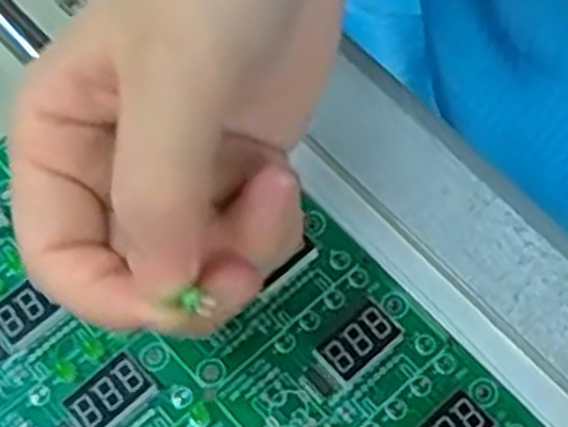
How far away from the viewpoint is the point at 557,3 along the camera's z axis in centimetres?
28.0

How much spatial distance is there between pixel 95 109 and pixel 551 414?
5.89 inches

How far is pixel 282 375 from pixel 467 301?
0.059 metres

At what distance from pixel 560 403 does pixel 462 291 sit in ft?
0.139

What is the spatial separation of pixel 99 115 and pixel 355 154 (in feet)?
0.305

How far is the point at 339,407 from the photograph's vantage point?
273 mm

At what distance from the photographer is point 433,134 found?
296mm

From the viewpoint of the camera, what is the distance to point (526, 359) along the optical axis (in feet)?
0.874

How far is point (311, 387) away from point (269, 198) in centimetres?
7.7

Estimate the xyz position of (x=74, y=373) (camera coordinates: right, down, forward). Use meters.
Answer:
(-0.062, 0.048, 0.281)

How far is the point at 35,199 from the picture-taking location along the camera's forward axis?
227 millimetres

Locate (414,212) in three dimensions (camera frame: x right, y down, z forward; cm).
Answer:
(4.0, 0.0, 28.6)

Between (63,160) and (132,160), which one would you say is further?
(63,160)

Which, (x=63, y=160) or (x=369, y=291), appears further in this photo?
(x=369, y=291)

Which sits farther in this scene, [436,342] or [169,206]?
[436,342]

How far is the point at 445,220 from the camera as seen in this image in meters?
0.284

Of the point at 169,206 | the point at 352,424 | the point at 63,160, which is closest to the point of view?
the point at 169,206

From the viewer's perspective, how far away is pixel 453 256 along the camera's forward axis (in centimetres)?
27.9

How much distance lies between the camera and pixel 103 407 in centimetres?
27.0

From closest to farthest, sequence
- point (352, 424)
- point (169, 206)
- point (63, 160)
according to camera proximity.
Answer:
1. point (169, 206)
2. point (63, 160)
3. point (352, 424)

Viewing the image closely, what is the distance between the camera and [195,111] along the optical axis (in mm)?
202

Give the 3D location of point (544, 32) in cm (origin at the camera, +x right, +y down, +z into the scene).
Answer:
(8.1, -5.6, 29.6)

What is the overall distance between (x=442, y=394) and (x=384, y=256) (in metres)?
0.045
